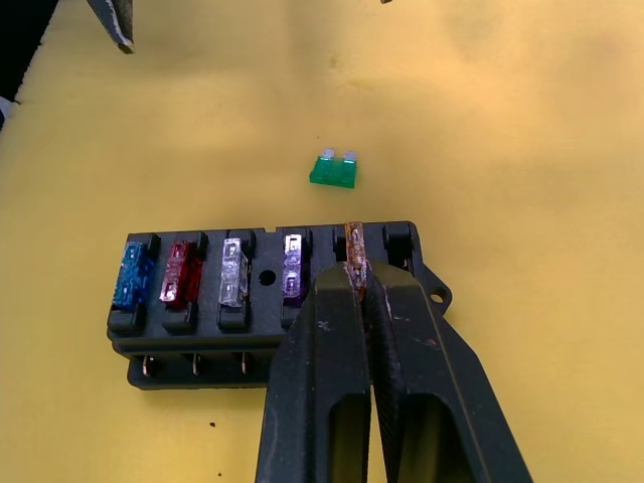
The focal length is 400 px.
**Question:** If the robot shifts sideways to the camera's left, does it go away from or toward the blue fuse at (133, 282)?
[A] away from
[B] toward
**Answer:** [B] toward

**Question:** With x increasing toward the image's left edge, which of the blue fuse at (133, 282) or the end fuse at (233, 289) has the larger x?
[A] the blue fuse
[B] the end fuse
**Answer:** [A] the blue fuse

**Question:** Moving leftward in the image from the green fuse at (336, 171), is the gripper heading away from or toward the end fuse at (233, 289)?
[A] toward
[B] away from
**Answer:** [A] toward

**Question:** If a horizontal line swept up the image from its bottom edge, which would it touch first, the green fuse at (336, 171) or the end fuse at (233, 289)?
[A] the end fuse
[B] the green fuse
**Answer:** [A] the end fuse

